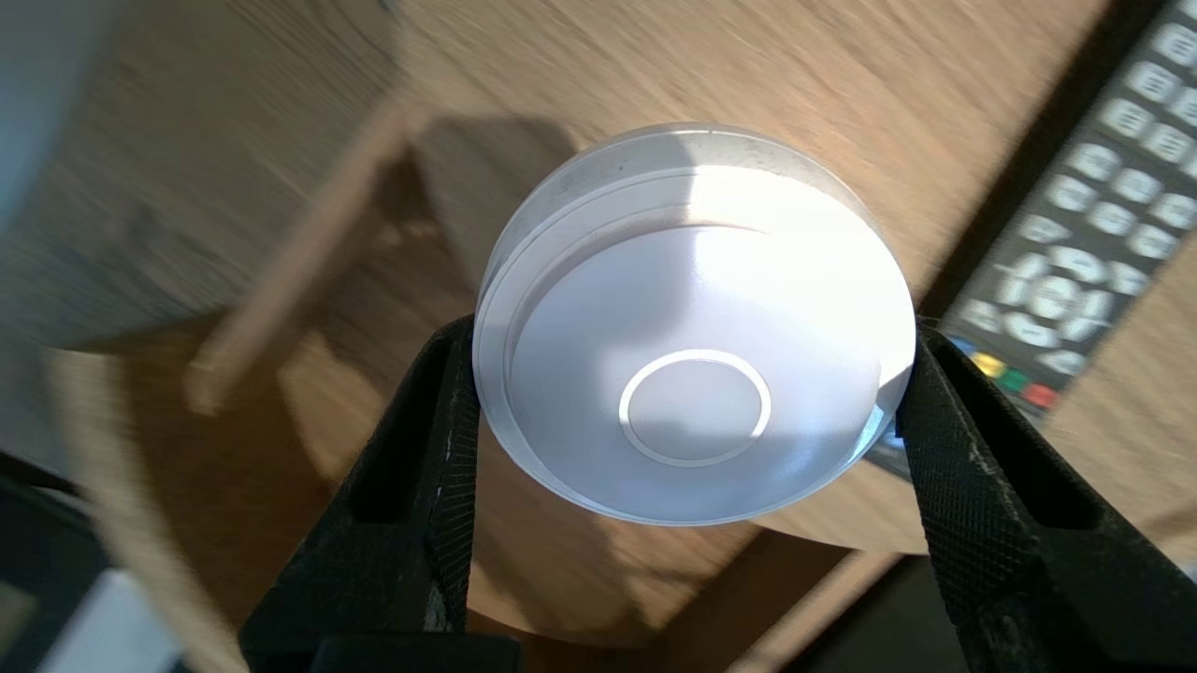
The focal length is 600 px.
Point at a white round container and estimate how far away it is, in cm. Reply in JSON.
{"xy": [711, 271], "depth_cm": 8.3}
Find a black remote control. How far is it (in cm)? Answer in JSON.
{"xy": [1074, 233], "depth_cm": 17.4}
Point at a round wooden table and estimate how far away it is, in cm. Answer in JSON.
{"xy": [747, 76], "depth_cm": 18.5}
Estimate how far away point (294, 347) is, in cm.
29.0
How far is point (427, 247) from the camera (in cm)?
28.6
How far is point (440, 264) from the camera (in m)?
0.289
